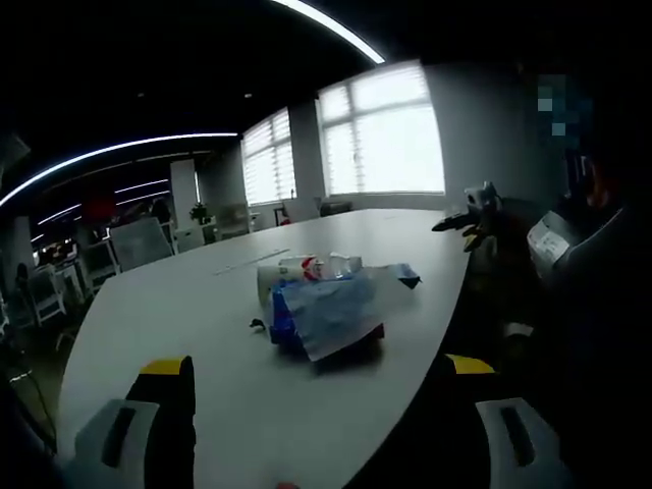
Which is farther from the spot the photo was taken from, the spot at (266, 137) or the spot at (462, 143)?
Answer:
As for the spot at (266, 137) and the spot at (462, 143), the farther away is the spot at (266, 137).
Which is farther from the spot the photo was taken from, the spot at (255, 173) or the spot at (430, 360)?
Answer:
As for the spot at (255, 173) and the spot at (430, 360), the farther away is the spot at (255, 173).
Which is farther from the spot the photo was taken from, the spot at (406, 124) or the spot at (219, 193)?
Answer:
As for the spot at (406, 124) and the spot at (219, 193), the farther away is the spot at (219, 193).
I'd like the distance from the camera to the spot at (386, 82). In feet, please.
Answer:
The z-distance from the camera to the spot at (386, 82) is 6.7 feet.
If you measured straight from the spot at (266, 137) to the spot at (386, 82) with a ruler, what would you get? In feet, please.
Answer:
The Euclidean distance from the spot at (266, 137) to the spot at (386, 82) measures 8.9 feet.
